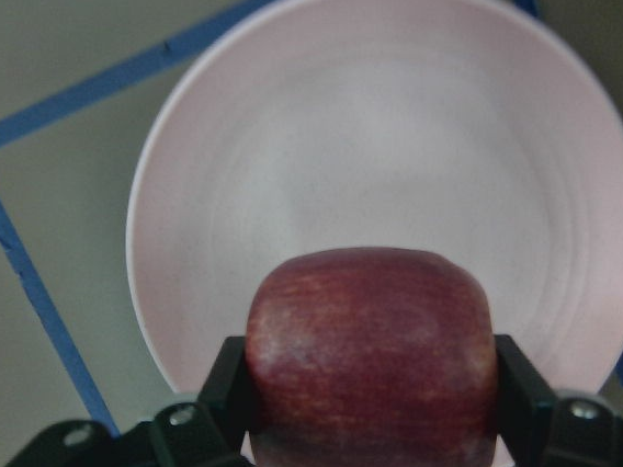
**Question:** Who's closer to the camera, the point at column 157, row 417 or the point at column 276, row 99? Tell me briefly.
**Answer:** Closer: the point at column 157, row 417

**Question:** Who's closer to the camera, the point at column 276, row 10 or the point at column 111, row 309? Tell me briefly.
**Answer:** Closer: the point at column 276, row 10

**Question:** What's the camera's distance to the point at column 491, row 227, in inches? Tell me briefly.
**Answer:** I'd say 8.1 in.

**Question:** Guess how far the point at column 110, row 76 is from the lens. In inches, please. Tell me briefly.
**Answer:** About 8.3 in from the camera.

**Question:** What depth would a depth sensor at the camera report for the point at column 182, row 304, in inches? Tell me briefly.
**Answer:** The point at column 182, row 304 sits about 8.3 in away.

